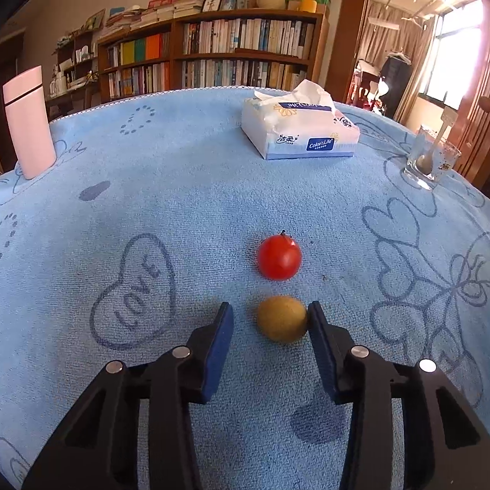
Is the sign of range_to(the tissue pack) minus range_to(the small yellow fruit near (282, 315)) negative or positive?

positive

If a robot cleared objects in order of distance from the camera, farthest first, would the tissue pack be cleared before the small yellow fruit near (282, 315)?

yes

